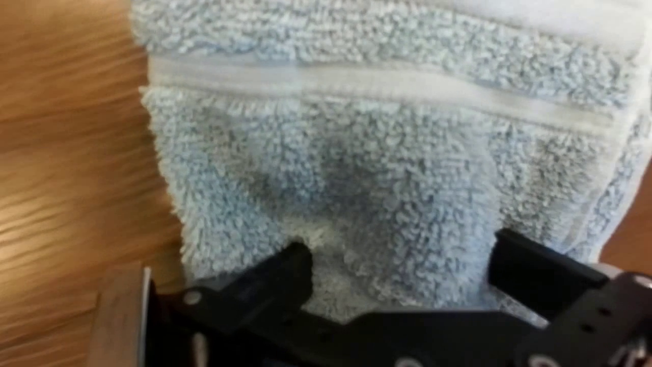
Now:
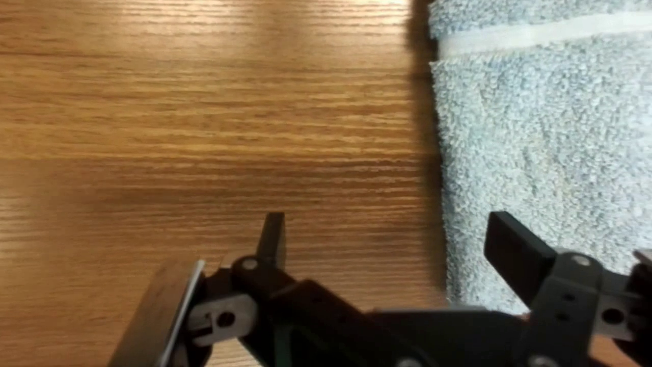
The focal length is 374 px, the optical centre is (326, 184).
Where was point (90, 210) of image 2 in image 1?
out of view
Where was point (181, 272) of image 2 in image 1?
on the gripper
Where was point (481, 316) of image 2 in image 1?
on the gripper
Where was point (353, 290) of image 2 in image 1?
out of view
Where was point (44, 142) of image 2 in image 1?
out of view
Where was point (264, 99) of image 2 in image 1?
out of view
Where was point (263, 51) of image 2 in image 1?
out of view
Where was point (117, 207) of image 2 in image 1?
out of view
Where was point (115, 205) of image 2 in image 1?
out of view
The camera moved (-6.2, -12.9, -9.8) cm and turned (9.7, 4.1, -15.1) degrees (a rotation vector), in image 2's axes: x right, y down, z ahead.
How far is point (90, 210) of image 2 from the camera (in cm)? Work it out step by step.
Match in image 1: out of view, so can't triangulate
Estimated depth ≈ 17.5 cm
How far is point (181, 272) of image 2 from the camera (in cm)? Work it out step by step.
Match in image 1: it moves with the camera, so can't triangulate
Estimated depth ≈ 10.7 cm
